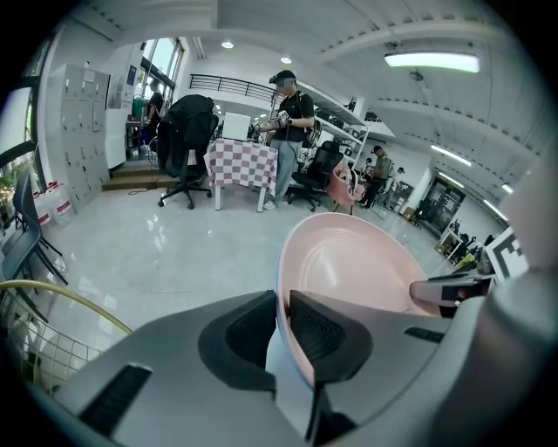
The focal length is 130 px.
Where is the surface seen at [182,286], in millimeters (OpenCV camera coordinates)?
(-600, 374, 650)

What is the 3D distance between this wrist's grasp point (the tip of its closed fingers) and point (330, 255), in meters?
0.075

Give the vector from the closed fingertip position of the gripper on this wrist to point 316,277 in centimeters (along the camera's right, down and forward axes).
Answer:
(3.2, 0.6, 3.3)

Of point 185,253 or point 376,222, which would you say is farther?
point 376,222

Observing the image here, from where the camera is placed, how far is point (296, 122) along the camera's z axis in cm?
111.4

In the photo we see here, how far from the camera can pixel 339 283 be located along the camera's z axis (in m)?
0.146

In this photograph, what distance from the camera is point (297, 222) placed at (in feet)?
5.262

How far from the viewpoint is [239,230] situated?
3.972ft

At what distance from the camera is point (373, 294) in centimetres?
14.0

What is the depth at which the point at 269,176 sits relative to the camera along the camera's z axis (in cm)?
133.7

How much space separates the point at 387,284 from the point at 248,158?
1.328 meters

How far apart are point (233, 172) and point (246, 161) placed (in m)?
0.162

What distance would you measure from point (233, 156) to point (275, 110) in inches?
63.24

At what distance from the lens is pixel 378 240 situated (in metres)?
0.171

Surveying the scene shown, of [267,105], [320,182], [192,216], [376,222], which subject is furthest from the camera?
[267,105]

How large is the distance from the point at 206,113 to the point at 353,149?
299.6 centimetres

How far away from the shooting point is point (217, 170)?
111.9 cm

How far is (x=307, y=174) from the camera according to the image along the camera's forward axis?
2162 mm

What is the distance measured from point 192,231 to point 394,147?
6.507m

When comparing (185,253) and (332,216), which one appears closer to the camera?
(332,216)

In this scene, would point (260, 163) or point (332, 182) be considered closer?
point (260, 163)

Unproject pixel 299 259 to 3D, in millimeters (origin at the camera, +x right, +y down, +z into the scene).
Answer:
(20, 38, 143)

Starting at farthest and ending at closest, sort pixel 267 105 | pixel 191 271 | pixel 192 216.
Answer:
1. pixel 267 105
2. pixel 192 216
3. pixel 191 271

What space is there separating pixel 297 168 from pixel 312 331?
228.3cm

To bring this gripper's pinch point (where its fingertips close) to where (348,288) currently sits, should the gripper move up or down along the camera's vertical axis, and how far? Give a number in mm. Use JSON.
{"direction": "down", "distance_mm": 25}

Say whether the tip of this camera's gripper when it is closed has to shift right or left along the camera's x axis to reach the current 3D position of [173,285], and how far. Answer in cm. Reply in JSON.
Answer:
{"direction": "left", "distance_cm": 66.6}

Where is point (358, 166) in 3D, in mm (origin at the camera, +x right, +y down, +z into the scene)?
(3314, -2533, 4875)
